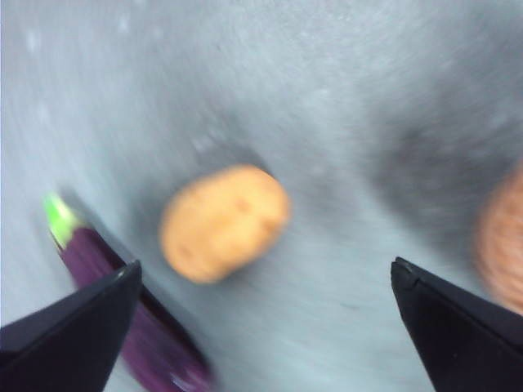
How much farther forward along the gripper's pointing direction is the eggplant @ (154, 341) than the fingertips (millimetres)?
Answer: ~77 mm.
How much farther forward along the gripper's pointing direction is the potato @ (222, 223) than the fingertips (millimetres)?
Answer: ~103 mm.
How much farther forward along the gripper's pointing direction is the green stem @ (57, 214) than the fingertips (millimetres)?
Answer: ~134 mm.
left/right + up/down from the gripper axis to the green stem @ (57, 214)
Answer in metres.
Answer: Left 0.152 m, down 0.035 m.
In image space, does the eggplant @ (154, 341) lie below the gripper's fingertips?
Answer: Yes.
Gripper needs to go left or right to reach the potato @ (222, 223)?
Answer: Left.
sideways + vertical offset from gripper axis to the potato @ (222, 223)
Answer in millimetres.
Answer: Left 29 mm, down 28 mm.
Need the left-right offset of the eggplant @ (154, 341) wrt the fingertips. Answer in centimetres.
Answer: Left 7.3 cm.
